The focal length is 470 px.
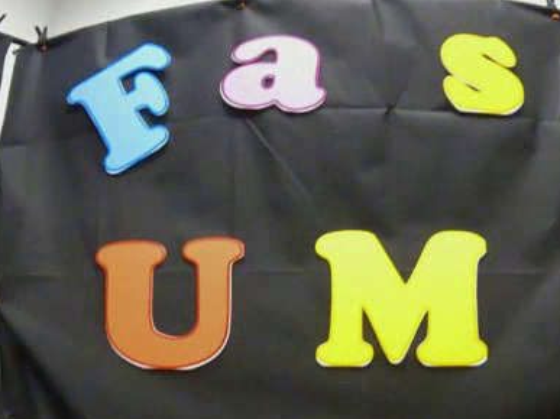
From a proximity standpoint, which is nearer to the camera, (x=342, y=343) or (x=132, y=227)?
(x=342, y=343)

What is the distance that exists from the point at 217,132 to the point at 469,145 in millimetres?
507

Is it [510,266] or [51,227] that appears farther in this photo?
[51,227]

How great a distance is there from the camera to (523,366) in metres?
0.74

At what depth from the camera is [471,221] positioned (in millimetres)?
839

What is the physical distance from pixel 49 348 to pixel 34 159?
512mm

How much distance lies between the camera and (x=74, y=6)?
1.17 meters

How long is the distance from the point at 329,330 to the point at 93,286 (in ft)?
1.65

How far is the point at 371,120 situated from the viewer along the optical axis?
0.91 m

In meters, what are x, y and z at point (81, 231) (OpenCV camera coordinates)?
(-0.430, 0.038, 0.951)

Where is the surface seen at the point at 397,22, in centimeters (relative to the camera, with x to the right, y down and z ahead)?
(26.5, -50.6, 96.5)

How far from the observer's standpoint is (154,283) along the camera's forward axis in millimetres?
899

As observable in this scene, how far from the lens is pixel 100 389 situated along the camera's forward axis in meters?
0.83

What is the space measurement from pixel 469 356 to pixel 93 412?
2.548 feet

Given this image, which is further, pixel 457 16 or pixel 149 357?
pixel 457 16

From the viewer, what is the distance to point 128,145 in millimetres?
988

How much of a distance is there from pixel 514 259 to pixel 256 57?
0.71 meters

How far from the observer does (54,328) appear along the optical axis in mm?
877

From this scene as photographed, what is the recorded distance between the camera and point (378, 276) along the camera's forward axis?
0.84 m

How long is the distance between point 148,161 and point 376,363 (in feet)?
2.18

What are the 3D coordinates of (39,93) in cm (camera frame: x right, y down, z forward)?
(-59.4, -38.7, 106.4)
